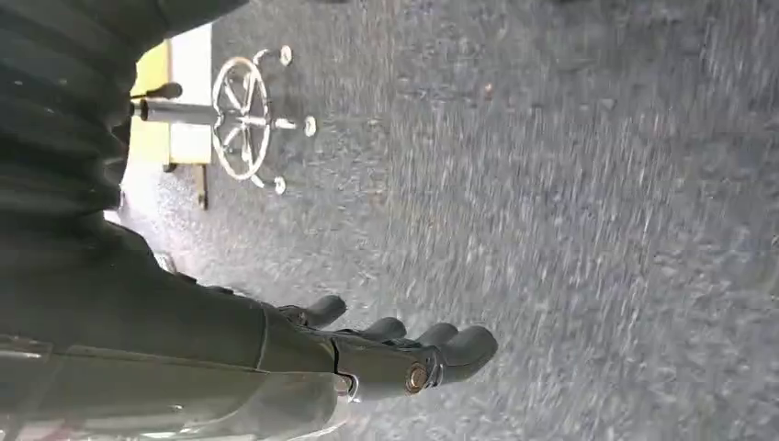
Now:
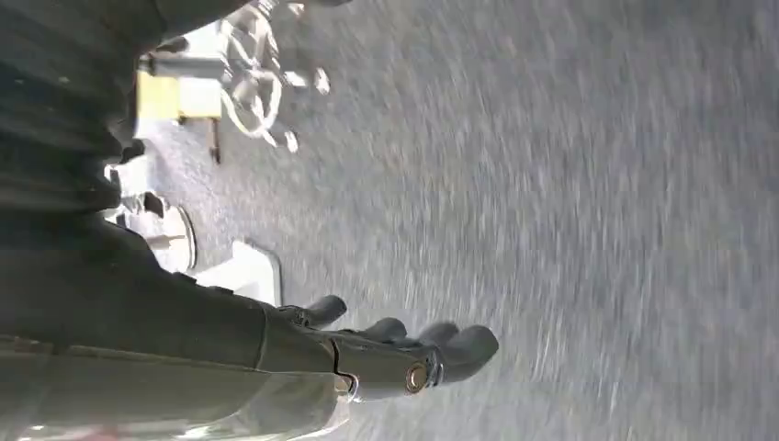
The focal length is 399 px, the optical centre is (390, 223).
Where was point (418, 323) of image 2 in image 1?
hidden
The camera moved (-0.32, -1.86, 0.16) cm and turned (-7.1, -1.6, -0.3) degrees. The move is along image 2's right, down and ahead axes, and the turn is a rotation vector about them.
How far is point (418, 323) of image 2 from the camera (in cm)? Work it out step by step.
In image 1: hidden, so can't triangulate
Depth by eye ~ 83.6 cm
